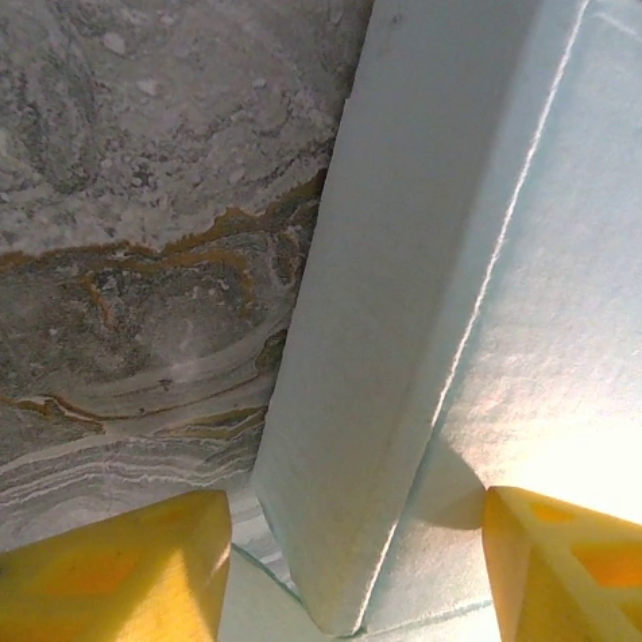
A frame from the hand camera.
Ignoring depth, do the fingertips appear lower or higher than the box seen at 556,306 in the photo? Lower.
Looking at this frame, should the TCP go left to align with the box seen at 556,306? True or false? false
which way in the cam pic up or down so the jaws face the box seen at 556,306 Up.
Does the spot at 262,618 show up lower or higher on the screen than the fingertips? Lower.
